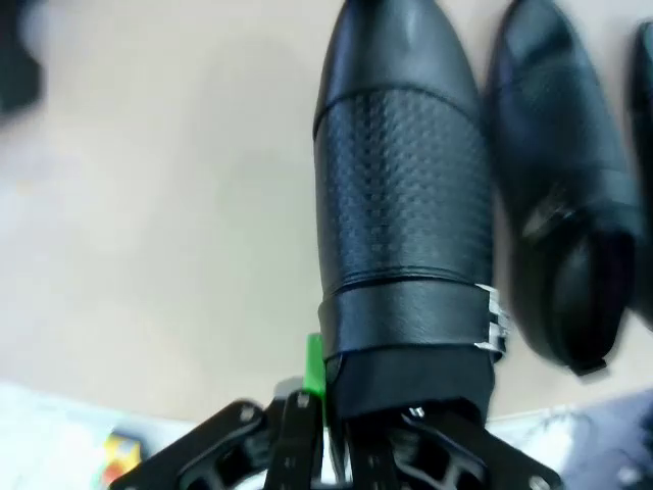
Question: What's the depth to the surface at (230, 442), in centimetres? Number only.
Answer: 9.0

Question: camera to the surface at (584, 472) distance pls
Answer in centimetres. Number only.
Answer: 49.9

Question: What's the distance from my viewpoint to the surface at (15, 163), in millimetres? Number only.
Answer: 291

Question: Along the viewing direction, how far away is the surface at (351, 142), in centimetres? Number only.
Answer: 12.1

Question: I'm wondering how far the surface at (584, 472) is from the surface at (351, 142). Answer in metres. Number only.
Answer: 0.781

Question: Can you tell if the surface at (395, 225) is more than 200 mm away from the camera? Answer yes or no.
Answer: No.

